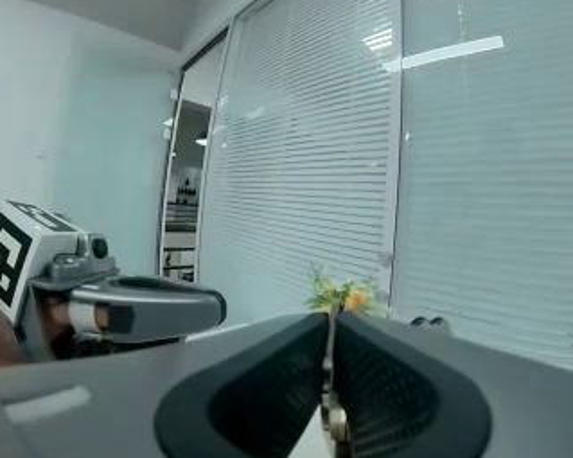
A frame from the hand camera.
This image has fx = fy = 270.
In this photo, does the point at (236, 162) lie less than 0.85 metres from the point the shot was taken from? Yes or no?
No.
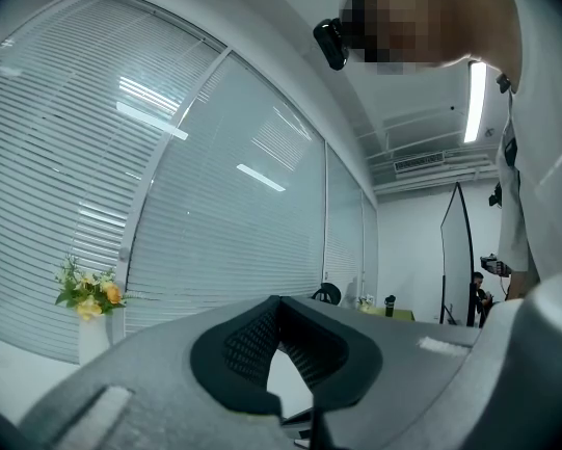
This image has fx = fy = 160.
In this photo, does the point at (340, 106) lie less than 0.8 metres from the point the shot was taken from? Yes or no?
No.
